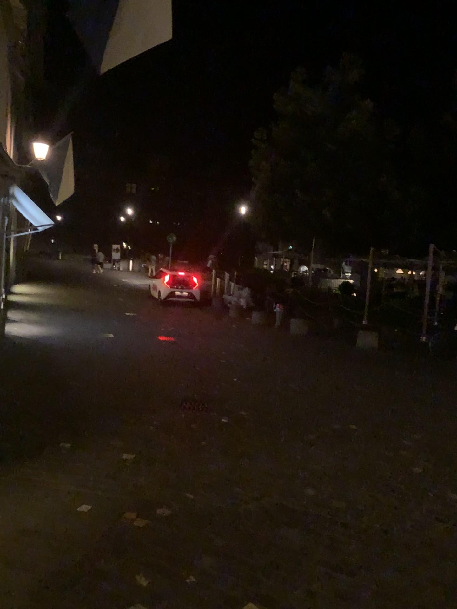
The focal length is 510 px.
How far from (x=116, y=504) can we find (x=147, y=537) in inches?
19.3

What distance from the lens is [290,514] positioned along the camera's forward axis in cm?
343

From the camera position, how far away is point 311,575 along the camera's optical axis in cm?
274

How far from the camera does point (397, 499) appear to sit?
379cm

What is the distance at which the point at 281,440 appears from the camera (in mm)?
4957

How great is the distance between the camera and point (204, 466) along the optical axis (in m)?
4.18

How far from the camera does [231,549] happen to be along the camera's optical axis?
9.60 feet

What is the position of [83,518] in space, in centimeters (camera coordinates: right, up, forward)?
(-90, -137, 316)

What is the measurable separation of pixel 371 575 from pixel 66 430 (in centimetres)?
301

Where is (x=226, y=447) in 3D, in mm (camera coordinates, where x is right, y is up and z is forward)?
(-14, -1378, 4680)

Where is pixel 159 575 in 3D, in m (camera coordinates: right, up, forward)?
(-0.35, -1.43, 2.62)

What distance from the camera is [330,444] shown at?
193 inches

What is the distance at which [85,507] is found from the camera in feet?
10.9

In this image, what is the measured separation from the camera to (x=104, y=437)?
4664mm
